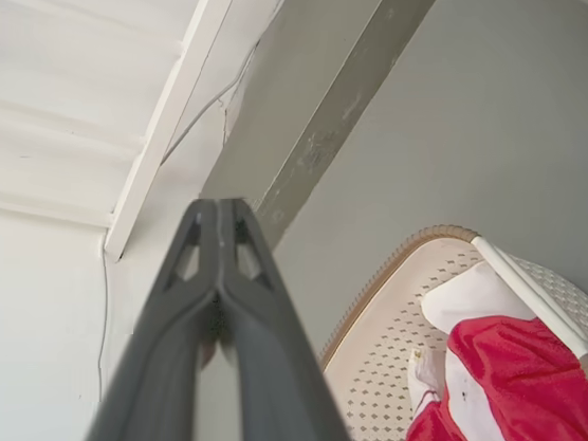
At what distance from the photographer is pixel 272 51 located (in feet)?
3.090

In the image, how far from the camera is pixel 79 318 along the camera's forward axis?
99.4cm

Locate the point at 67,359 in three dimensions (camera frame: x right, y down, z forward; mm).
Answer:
(-437, 272, 981)

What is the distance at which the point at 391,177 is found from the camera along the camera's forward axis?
0.721 metres

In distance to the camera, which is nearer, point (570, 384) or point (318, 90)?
point (570, 384)

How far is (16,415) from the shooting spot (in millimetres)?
931

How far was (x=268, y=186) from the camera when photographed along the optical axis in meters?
0.856

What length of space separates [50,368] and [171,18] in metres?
0.722

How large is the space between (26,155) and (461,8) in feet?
2.590

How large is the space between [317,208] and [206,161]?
379 mm

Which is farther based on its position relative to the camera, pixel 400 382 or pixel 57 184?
pixel 57 184

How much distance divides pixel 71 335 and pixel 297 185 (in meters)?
0.539

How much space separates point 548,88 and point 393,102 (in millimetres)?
225

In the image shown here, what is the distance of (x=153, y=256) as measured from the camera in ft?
3.532

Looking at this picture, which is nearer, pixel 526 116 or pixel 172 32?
pixel 526 116

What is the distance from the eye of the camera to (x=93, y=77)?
994mm

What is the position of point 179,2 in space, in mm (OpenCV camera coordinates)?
(-216, -422, 951)

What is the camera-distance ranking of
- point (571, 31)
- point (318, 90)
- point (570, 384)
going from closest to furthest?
point (570, 384)
point (571, 31)
point (318, 90)

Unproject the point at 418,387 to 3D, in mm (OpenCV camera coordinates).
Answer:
(117, 158, 542)

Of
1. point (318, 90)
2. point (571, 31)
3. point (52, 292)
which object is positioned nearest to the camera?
point (571, 31)

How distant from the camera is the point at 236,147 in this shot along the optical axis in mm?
997

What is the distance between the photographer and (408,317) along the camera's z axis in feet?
1.762

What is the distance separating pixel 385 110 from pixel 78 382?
30.00 inches
